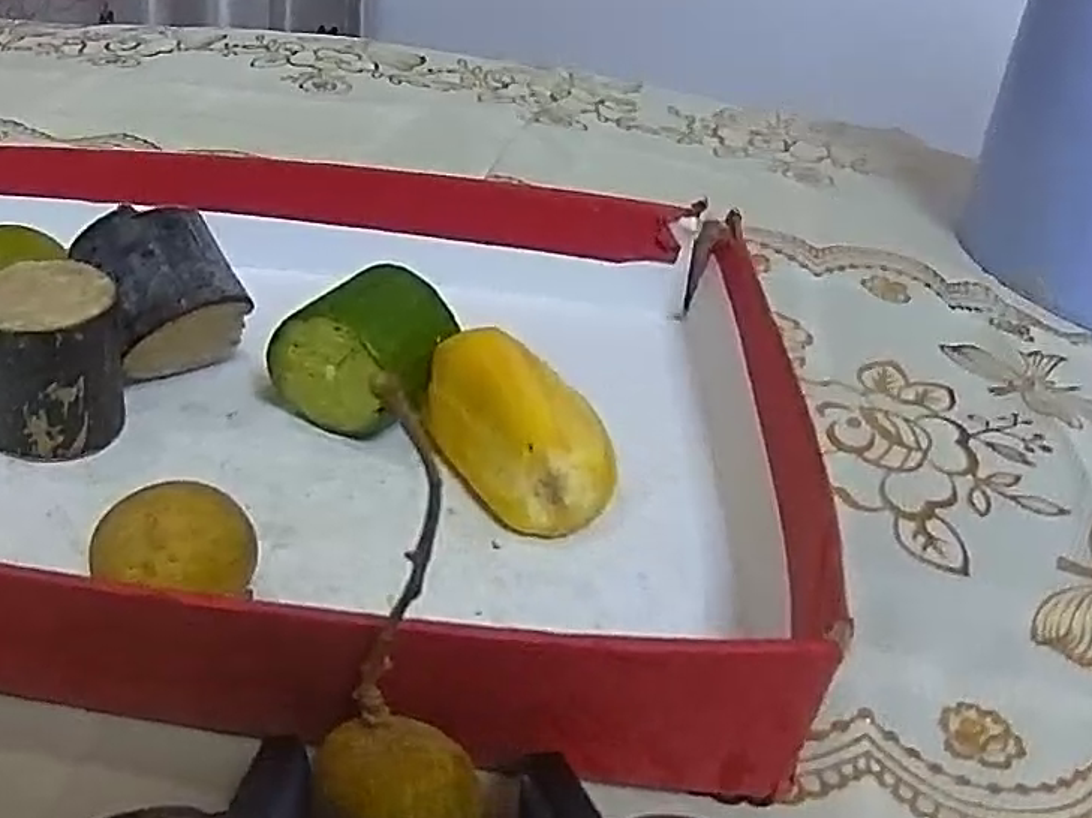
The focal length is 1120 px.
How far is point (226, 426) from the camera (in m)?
0.254
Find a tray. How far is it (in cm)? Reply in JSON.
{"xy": [583, 664], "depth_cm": 15.6}
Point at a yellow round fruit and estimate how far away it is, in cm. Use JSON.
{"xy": [176, 535], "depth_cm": 18.2}
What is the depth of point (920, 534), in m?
0.246
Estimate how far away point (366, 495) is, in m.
0.238
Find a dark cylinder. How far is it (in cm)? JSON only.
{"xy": [42, 319], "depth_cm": 22.0}
